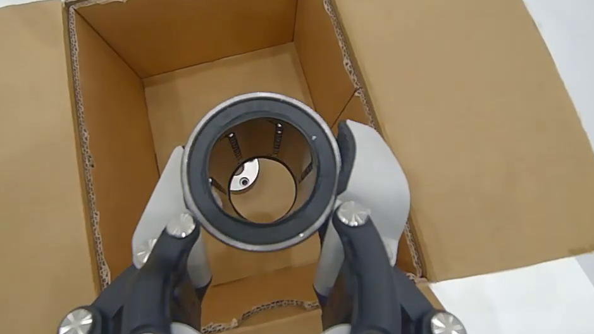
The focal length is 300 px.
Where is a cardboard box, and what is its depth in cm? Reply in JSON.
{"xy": [53, 112], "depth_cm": 24.3}
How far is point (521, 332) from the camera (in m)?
0.337
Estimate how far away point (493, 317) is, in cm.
34.3
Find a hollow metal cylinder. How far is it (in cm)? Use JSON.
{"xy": [255, 126], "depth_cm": 10.5}
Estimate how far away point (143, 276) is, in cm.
7.6
